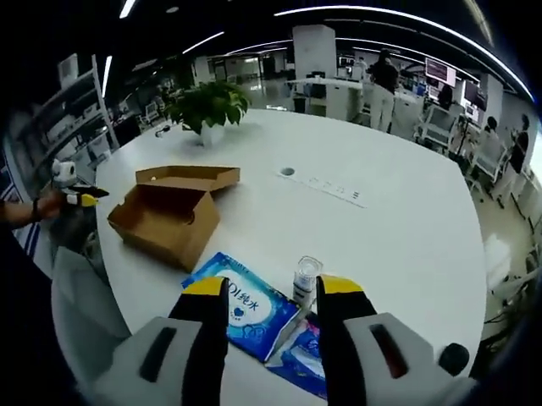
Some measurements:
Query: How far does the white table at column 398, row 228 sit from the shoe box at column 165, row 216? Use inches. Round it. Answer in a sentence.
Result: The actual distance between the shoe box at column 165, row 216 and the white table at column 398, row 228 is close to 24 inches.
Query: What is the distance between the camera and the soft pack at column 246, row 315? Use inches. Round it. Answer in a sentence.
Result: The camera is separated from the soft pack at column 246, row 315 by 9 inches.
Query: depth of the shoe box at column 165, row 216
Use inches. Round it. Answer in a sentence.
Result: Measured from the camera, the shoe box at column 165, row 216 is 17 inches away.
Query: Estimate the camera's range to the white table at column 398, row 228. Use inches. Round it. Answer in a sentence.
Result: In camera coordinates, the white table at column 398, row 228 has a depth of 13 inches.
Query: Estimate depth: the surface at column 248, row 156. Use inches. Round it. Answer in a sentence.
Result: The camera sees the surface at column 248, row 156 at a depth of 25 inches.
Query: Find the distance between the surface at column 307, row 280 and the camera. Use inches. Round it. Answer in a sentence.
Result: The z-distance from the camera to the surface at column 307, row 280 is 7 inches.
